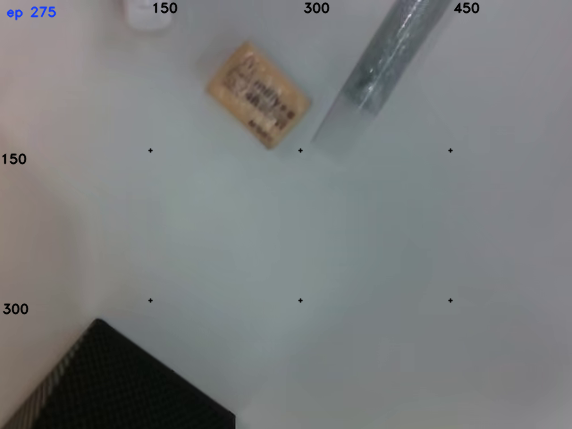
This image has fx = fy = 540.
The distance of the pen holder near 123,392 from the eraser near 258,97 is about eleven centimetres.
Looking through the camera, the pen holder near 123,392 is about nineteen centimetres away.
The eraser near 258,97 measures two centimetres across.
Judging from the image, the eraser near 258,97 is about three centimetres long.
